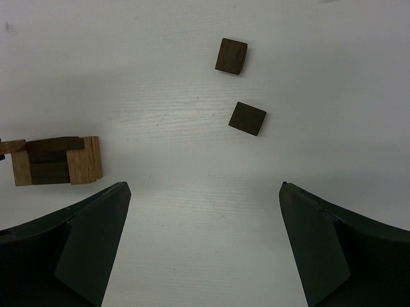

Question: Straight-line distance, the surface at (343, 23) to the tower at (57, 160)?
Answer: 383 mm

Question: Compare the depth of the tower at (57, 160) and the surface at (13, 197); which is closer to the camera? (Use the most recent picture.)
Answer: the tower at (57, 160)

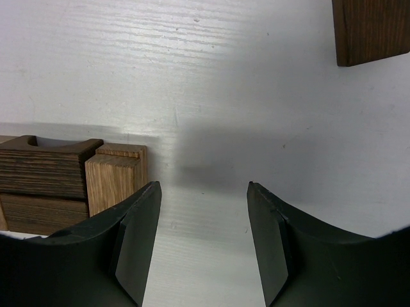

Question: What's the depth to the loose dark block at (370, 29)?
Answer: 121 mm

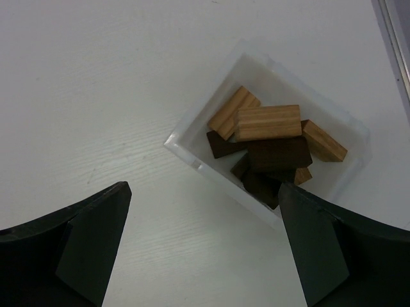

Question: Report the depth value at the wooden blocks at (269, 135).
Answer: 233 mm

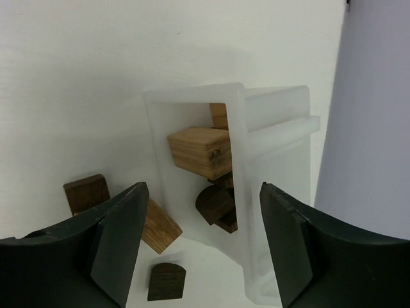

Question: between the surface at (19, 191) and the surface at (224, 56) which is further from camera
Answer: the surface at (224, 56)

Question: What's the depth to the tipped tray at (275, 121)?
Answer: 164 mm

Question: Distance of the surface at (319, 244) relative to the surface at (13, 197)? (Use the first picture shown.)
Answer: 446 mm

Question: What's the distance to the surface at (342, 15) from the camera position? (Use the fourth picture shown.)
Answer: 388 mm

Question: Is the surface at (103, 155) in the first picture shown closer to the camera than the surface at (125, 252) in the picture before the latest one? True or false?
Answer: false

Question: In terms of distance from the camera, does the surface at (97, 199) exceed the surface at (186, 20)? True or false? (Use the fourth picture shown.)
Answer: false

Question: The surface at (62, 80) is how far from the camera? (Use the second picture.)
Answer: 159 mm

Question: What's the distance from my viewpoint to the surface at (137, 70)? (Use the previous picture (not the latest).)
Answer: 301 mm

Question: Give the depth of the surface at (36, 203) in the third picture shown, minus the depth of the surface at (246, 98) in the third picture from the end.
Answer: 152 mm

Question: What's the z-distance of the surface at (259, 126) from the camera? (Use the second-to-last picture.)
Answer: 232 mm

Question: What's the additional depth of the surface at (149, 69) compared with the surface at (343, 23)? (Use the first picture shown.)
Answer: 51 mm

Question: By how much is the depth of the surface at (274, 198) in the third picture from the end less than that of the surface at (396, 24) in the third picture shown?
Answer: 192 mm

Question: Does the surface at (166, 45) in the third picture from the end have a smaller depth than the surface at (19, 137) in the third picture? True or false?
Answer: true

